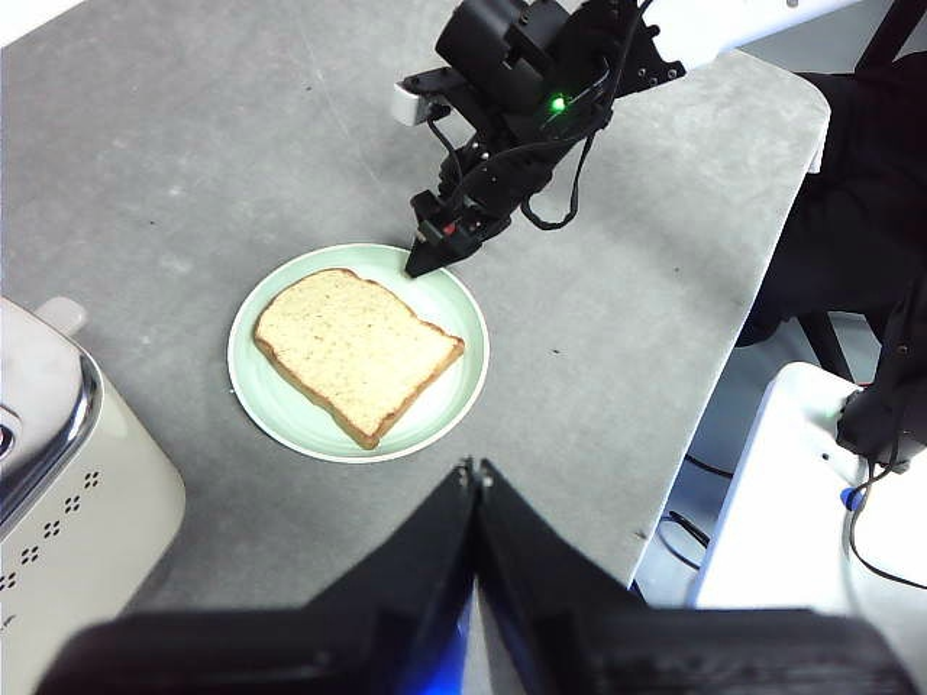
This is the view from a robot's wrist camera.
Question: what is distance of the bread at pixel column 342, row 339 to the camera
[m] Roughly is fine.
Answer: It's 0.53 m away.

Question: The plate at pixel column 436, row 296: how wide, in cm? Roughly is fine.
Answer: Around 20 cm, I'd say.

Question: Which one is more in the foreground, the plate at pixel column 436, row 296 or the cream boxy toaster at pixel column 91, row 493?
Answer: The cream boxy toaster is the nearer one.

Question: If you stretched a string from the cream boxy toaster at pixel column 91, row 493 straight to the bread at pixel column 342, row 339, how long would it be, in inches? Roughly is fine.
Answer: It comes to 9 in.

